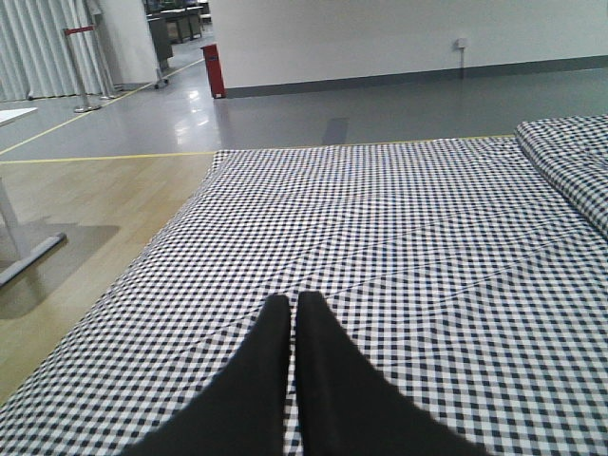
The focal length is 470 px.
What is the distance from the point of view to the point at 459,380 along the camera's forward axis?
0.66 metres

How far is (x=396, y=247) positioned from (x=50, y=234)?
2169 millimetres

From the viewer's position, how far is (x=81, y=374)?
767mm

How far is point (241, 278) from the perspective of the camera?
0.96m

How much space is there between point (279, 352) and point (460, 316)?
75.9 cm

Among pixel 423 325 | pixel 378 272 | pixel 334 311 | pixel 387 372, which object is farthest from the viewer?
pixel 378 272

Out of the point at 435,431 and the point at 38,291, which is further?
the point at 38,291

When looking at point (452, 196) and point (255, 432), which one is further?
point (452, 196)

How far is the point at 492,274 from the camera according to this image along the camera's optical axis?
87.6cm

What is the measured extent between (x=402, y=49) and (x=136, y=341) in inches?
171.50

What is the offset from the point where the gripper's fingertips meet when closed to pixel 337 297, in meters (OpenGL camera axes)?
(0.079, -0.135, -0.748)

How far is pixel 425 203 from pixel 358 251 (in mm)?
273

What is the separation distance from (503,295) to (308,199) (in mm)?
588

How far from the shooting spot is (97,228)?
2.52 metres

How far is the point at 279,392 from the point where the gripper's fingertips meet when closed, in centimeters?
4.1

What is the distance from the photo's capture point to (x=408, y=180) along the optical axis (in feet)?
4.29

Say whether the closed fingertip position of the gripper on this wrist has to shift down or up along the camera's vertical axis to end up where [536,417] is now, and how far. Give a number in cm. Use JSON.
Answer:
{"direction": "down", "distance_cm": 23.3}

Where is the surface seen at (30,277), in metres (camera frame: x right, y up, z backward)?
(-1.194, -0.313, -2.139)

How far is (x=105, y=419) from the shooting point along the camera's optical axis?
2.227ft

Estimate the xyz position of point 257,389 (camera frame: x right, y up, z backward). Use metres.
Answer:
(-0.006, -0.029, -0.075)

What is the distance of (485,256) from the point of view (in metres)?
0.93

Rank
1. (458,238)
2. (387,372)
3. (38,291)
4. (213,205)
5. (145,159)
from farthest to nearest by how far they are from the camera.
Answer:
1. (145,159)
2. (38,291)
3. (213,205)
4. (458,238)
5. (387,372)

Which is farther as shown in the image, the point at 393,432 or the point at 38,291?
the point at 38,291

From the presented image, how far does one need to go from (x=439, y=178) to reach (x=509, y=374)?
723 mm

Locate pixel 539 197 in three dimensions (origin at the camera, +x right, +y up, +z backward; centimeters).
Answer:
(58.3, 2.8, -113.2)

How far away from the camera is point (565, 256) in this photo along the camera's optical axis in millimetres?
898

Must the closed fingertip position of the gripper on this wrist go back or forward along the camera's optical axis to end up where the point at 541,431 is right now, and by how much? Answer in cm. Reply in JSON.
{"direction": "forward", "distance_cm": 45.7}
